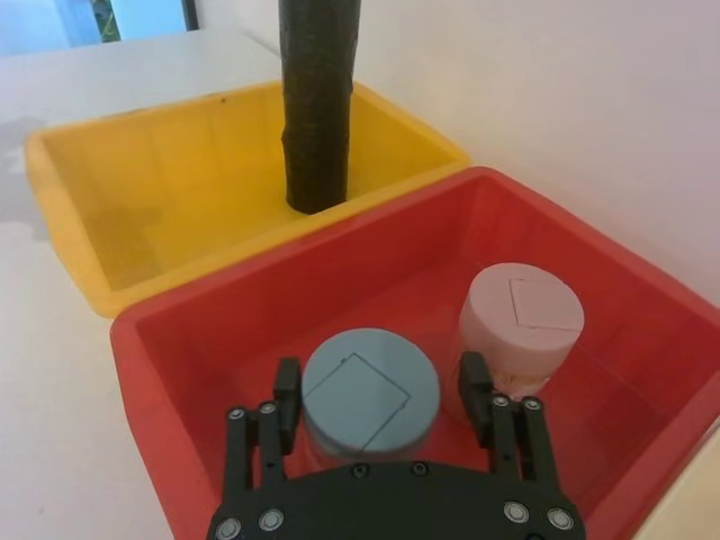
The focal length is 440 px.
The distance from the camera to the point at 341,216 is 24 cm.
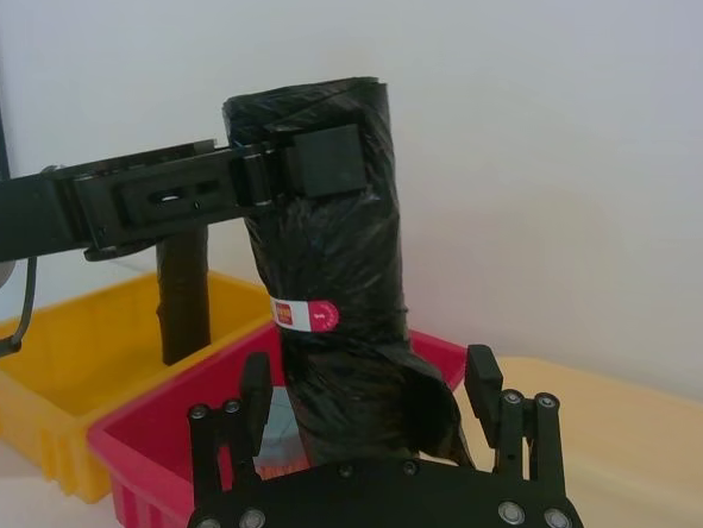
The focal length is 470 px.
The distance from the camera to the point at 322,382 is 16 cm.
